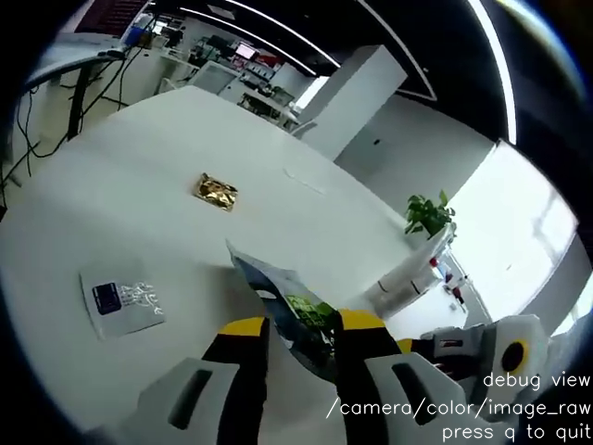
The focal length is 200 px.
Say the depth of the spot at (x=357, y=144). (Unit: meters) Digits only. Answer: 3.55
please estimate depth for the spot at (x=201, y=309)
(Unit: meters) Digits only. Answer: 0.14
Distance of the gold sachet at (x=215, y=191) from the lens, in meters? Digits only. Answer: 0.26
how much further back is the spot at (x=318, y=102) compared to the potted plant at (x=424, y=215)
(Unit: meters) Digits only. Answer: 1.76
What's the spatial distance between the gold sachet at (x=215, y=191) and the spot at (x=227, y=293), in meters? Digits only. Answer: 0.16
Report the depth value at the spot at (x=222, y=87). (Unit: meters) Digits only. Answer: 1.38
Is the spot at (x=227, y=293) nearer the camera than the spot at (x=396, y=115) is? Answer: Yes
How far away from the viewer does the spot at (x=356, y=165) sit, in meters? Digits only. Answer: 3.45
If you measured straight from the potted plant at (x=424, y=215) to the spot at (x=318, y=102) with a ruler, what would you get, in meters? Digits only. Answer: 2.59
